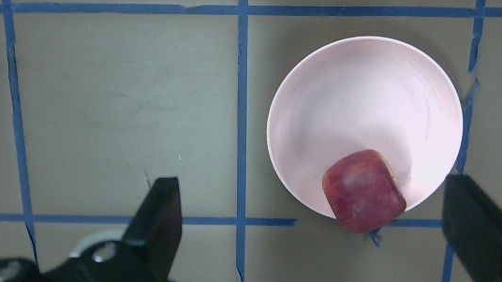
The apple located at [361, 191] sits 41 centimeters from the camera.
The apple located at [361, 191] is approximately 7 centimeters in width.
